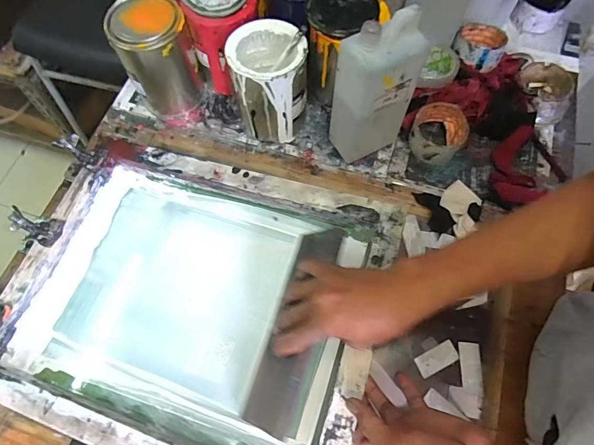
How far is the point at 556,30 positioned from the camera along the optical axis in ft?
2.316

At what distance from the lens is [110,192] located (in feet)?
1.916

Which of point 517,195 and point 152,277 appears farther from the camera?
point 517,195

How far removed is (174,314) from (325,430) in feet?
0.768

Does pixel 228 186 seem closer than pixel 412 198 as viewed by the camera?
Yes

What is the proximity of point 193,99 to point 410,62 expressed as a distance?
1.192ft

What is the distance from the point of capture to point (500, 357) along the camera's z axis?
1.602 feet

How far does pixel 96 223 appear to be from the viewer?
22.59 inches

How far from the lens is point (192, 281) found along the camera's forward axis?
1.699ft

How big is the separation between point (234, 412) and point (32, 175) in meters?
1.482

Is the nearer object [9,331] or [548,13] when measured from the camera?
[9,331]

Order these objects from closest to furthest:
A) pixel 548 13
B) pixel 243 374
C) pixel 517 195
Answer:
pixel 243 374 → pixel 517 195 → pixel 548 13

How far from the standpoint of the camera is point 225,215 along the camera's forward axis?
548 mm

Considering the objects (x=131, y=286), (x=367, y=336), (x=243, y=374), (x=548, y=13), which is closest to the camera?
(x=367, y=336)

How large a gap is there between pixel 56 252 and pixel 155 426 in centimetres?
26.0

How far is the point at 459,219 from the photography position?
562mm

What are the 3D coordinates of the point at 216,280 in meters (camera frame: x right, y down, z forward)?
(-0.107, 0.077, 0.513)

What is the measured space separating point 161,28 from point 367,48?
0.292 metres

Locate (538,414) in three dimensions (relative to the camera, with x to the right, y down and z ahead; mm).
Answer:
(257, 205, 413)

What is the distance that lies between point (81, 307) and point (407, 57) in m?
0.518

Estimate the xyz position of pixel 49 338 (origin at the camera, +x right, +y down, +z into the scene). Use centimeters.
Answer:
(-32.1, 15.0, 50.2)

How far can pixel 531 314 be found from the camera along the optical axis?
1.595 feet

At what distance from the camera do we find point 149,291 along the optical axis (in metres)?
0.513
